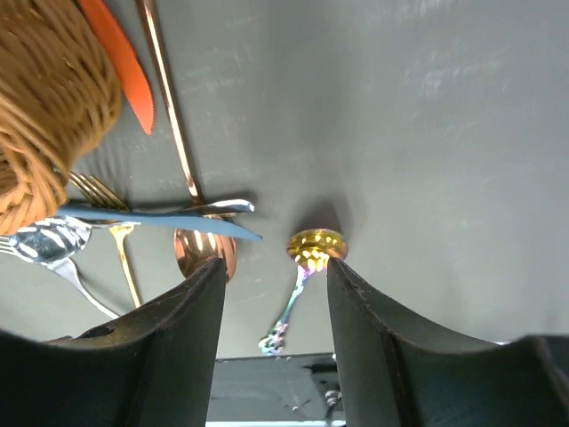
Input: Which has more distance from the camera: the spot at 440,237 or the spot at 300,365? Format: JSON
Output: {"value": "spot at 300,365"}
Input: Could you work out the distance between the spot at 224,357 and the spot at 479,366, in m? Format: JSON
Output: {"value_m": 0.299}
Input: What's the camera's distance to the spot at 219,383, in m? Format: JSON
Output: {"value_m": 0.338}
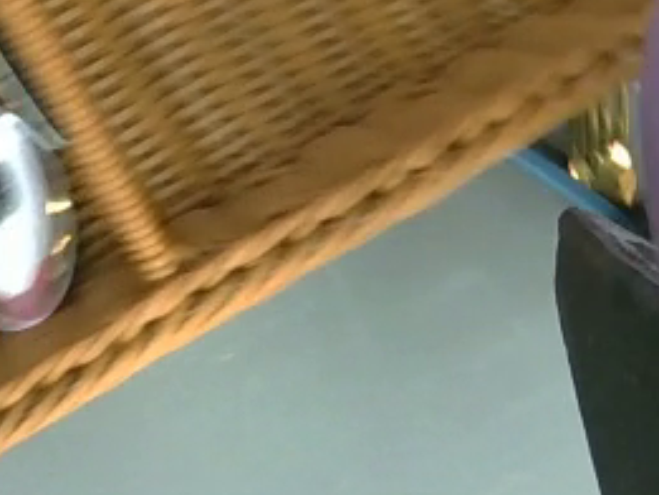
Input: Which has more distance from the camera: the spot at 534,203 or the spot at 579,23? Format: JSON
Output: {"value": "spot at 534,203"}
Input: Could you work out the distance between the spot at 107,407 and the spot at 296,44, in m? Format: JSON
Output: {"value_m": 0.134}
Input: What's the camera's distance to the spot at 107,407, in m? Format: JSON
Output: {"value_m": 0.328}
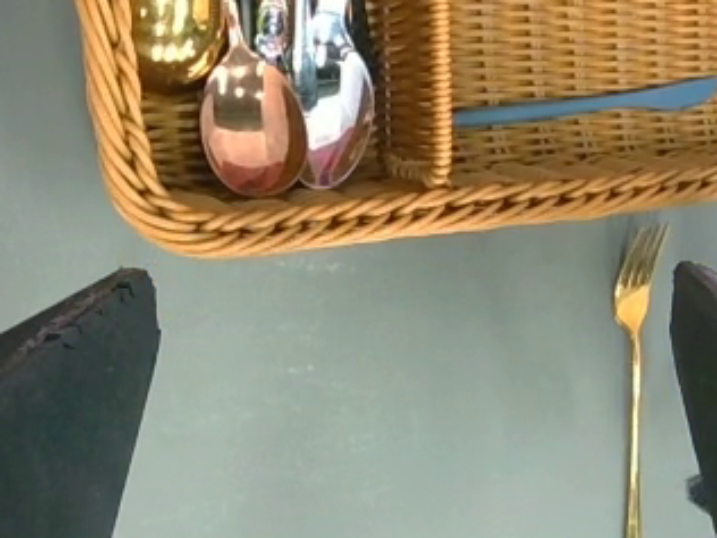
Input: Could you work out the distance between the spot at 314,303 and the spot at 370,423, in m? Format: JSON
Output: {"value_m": 0.065}
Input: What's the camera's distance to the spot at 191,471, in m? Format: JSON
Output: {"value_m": 0.379}
